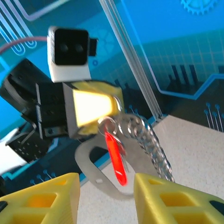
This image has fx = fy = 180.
The straight-line distance between the gripper tips and the red-headed key at (114, 157) is six centimetres.
